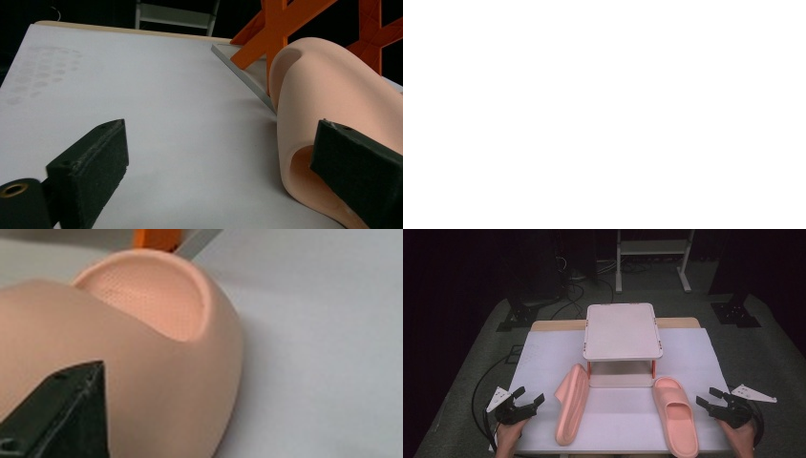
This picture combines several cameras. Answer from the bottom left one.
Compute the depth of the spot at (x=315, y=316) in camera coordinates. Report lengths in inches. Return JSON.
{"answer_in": 8.5}
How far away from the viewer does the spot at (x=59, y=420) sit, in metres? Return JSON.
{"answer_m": 0.075}
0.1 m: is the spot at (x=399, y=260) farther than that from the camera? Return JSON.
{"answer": true}
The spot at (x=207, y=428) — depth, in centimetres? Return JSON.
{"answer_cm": 15.7}
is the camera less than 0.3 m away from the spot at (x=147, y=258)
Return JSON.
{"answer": true}
